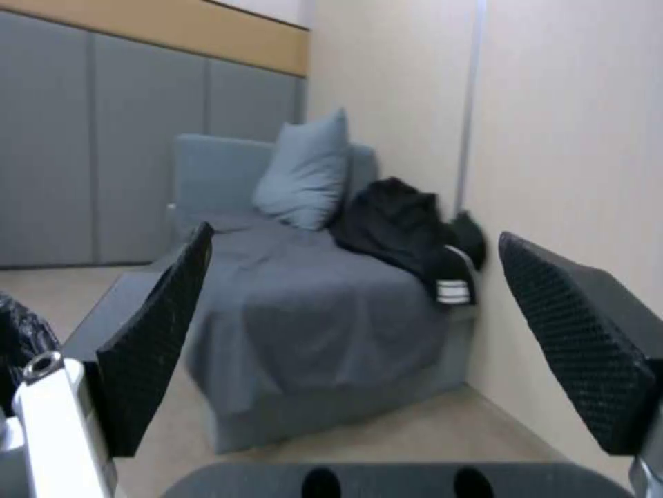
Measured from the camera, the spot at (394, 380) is 89.5 cm away.
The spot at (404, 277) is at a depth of 87.1 cm.
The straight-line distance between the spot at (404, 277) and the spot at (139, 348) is 82.5 cm.
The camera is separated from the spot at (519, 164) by 91.2 cm.
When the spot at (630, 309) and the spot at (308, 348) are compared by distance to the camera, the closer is the spot at (630, 309).
